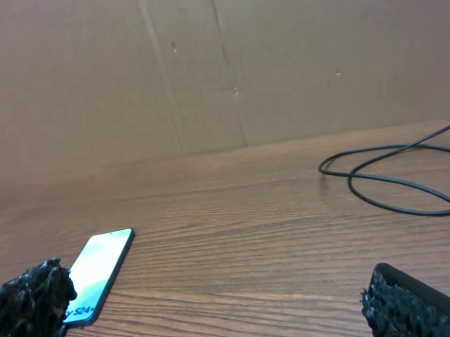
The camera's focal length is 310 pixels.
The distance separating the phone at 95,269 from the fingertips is 36.3 cm.
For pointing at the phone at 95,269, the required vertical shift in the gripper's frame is down.
